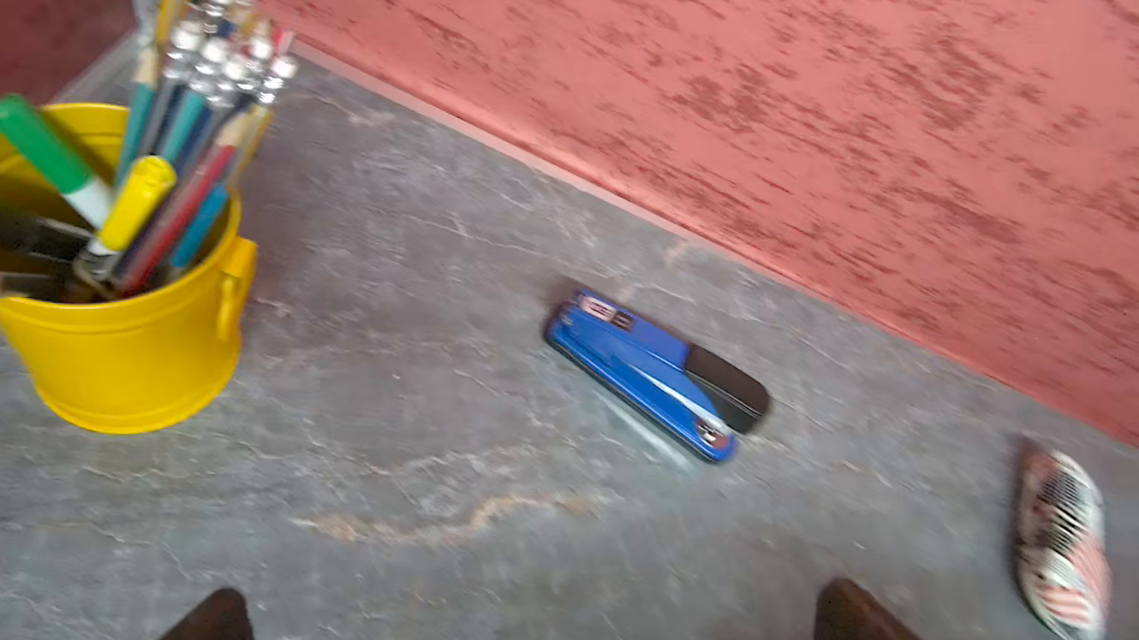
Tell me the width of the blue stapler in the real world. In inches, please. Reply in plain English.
roughly 2.1 inches

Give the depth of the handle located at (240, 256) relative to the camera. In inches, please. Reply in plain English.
Approximately 9.5 inches.

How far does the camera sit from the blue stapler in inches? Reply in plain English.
Estimated at 14.9 inches.

